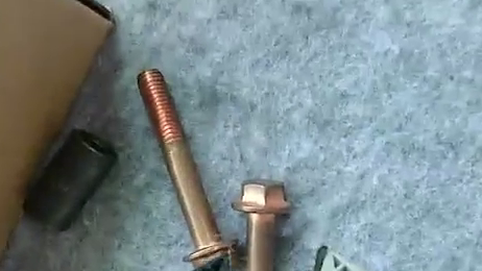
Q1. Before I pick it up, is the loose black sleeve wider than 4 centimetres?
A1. no

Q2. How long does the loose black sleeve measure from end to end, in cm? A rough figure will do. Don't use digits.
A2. four centimetres

